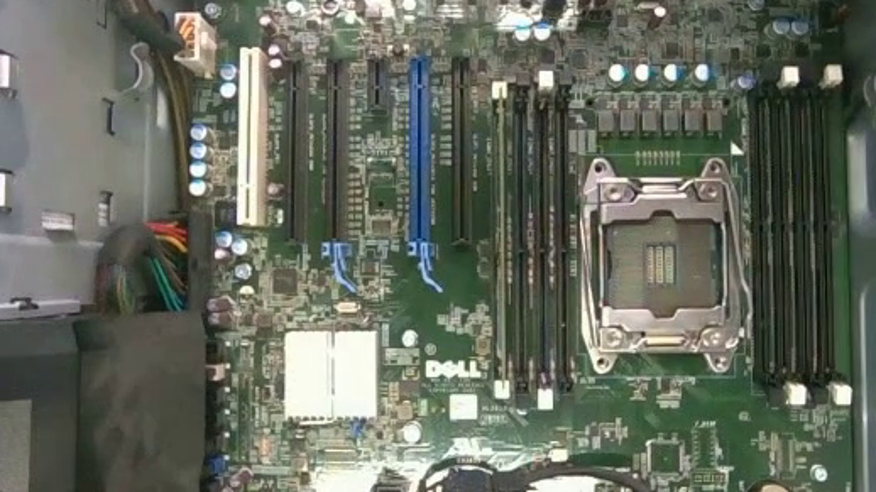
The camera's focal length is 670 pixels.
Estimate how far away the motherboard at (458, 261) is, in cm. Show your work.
Actual span ≈ 30.9 cm
Endpoints: (213, 269), (845, 250)
Span in the image = sqrt((845 - 213)^2 + (269 - 250)^2) = 632 px
Depth = focal length * actual span / span in the image = 670 * 30.9 / 632 = 32.8 cm
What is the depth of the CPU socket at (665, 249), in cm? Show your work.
Actual span ≈ 8.3 cm
Endpoints: (665, 178), (665, 352)
Span in the image = 352 - 178 = 174 px
Depth = focal length * actual span / span in the image = 670 * 8.3 / 174 = 32.0 cm
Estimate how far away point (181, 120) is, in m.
0.328
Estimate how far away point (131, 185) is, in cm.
29.1
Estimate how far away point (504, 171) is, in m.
0.325
